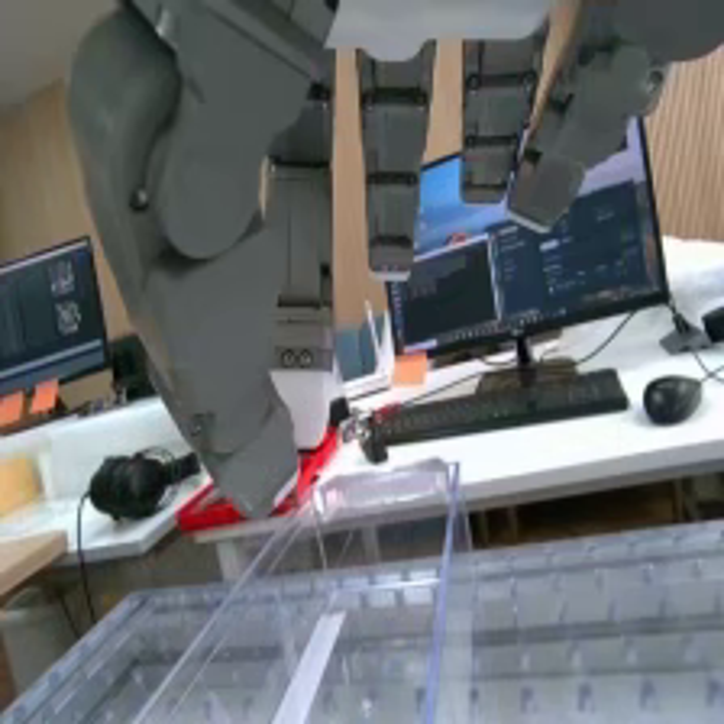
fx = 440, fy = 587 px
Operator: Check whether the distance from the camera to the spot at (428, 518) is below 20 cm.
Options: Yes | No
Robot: No
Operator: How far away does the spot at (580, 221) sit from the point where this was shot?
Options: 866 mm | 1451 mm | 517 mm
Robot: 866 mm
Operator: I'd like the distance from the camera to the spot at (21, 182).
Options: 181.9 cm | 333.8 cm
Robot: 333.8 cm
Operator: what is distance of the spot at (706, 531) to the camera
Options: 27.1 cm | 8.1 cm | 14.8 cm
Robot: 27.1 cm
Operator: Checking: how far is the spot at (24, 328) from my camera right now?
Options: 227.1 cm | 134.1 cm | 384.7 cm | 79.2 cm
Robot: 134.1 cm
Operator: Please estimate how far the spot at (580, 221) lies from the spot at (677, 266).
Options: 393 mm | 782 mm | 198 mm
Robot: 198 mm
